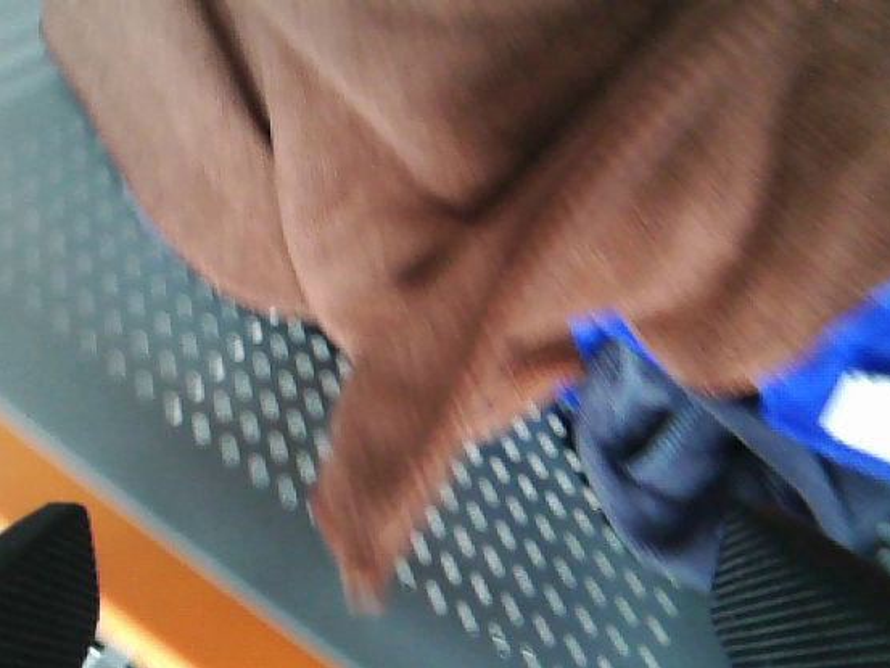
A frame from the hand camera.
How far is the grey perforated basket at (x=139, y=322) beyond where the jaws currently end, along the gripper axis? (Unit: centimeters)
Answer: The axial distance from the jaws to the grey perforated basket at (x=139, y=322) is 13.6 centimeters.
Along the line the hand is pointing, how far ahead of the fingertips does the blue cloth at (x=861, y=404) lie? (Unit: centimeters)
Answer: The gripper's remaining advance to be level with the blue cloth at (x=861, y=404) is 8.8 centimeters.
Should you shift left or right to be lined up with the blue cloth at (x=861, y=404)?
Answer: For alignment with the blue cloth at (x=861, y=404), the direction of travel is right.
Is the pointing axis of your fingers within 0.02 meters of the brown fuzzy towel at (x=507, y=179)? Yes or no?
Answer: no
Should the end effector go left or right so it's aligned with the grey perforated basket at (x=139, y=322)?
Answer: To reach the grey perforated basket at (x=139, y=322), the hand has to go left.
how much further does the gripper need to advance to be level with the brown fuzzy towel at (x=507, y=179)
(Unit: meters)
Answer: The along-axis distance from the fingertips to the brown fuzzy towel at (x=507, y=179) works out to 0.069 meters.
